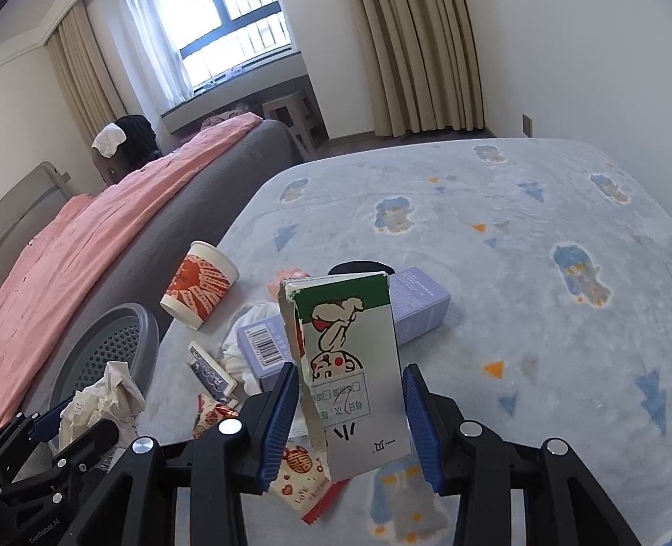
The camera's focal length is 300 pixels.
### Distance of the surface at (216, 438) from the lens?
6.4 centimeters.

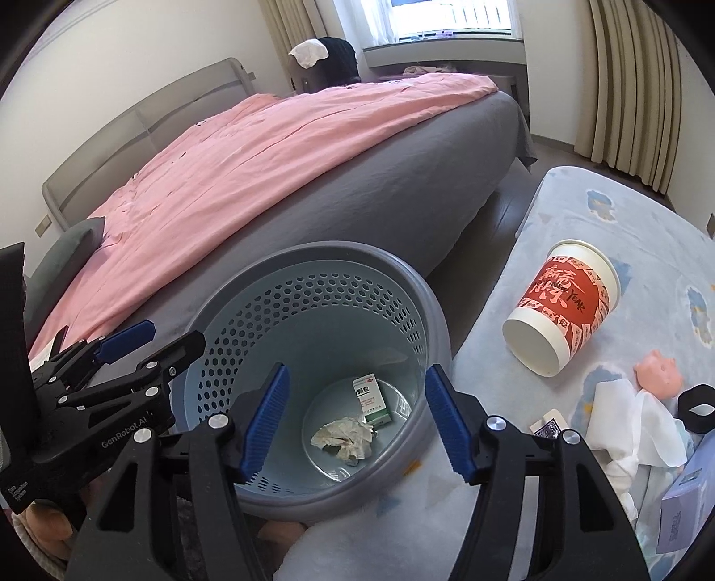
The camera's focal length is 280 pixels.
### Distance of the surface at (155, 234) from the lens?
32.5 centimeters.

